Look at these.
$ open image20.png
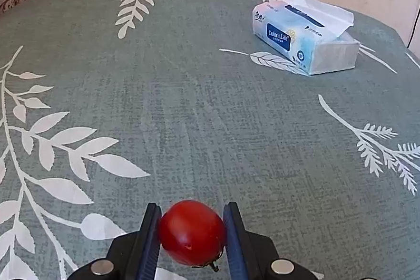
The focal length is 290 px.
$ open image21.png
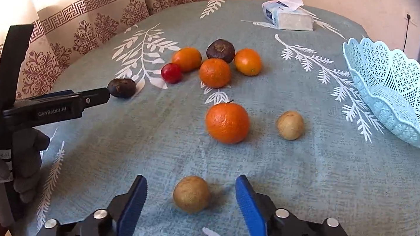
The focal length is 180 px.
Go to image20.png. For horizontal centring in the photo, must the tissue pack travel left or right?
left
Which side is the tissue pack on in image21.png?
right
